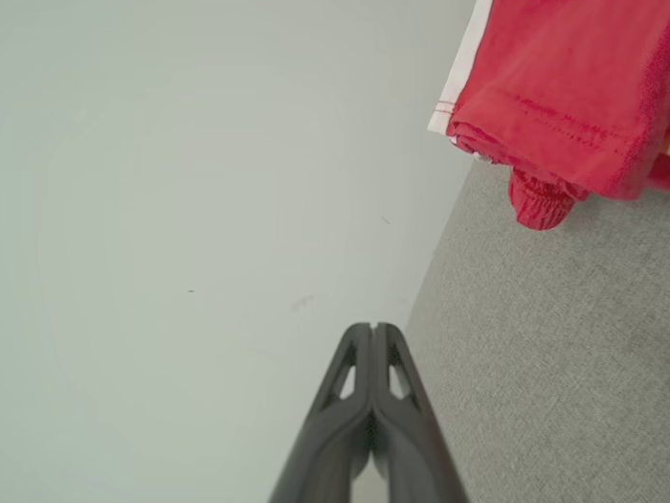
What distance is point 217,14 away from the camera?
1.768 ft

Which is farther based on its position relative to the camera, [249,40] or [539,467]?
[249,40]

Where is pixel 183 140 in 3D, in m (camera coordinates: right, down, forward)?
(-0.174, -0.128, 0.565)

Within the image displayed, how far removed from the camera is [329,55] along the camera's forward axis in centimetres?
55.2

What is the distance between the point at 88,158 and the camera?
561 mm

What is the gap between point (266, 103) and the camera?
1.860ft

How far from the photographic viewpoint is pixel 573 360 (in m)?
0.198

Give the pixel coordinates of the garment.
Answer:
[608, 51]

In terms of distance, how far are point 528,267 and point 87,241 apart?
1.669ft

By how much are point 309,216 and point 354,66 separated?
0.182 meters

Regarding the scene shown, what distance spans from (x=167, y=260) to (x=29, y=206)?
0.171 meters

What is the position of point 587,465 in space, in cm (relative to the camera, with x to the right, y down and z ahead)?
(9.8, 8.4, 17.2)

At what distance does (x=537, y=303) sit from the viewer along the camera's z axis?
0.789 feet

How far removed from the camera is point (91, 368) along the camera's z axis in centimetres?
62.3

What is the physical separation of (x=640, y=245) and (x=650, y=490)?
0.297 feet

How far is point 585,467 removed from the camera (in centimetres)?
17.3

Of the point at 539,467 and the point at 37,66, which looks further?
the point at 37,66
